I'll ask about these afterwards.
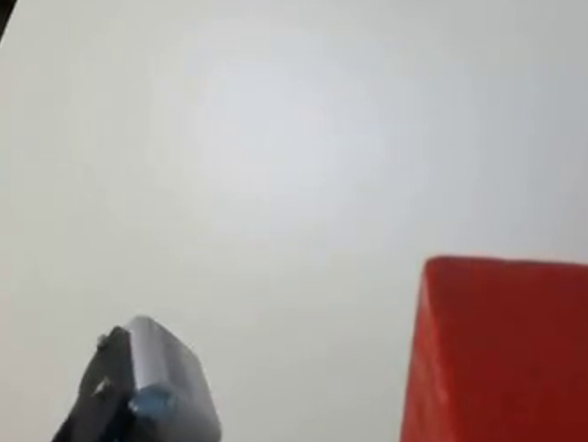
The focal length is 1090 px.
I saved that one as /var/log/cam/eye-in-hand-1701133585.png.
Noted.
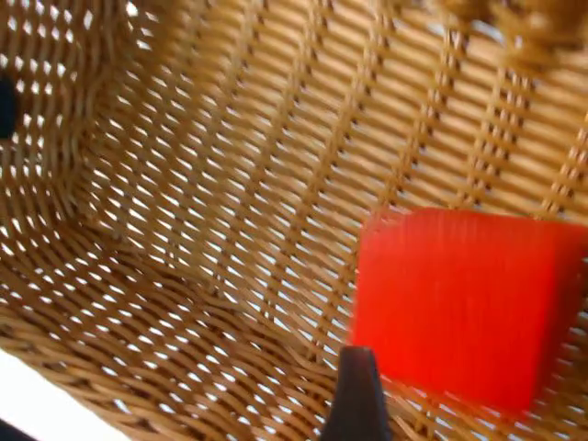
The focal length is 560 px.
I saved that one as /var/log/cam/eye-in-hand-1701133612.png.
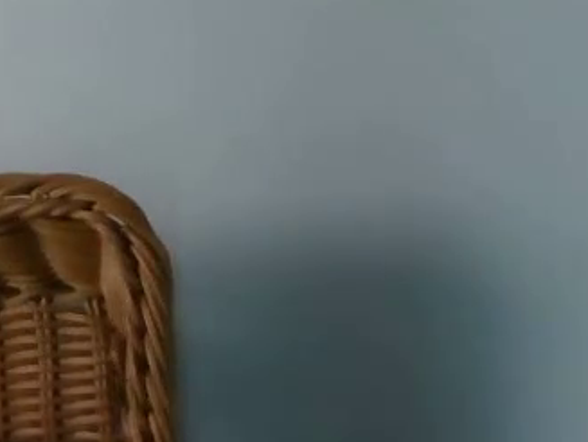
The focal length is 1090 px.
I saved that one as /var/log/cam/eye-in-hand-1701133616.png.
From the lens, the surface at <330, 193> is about 441 mm away.
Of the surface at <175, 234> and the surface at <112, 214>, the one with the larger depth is the surface at <175, 234>.
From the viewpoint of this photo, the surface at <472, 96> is 439 mm away.
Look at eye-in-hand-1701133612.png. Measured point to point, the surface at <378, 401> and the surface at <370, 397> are 2 mm apart.
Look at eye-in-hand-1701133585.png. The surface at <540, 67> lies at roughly 541 mm from the camera.
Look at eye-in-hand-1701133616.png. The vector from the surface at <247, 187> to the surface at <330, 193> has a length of 34 mm.
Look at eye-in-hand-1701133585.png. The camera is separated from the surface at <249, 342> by 585 mm.
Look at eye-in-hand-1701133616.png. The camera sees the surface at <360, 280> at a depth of 434 mm.
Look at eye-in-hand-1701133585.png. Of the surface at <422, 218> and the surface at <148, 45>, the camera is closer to the surface at <422, 218>.
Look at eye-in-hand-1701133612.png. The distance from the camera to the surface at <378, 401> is 96 mm.
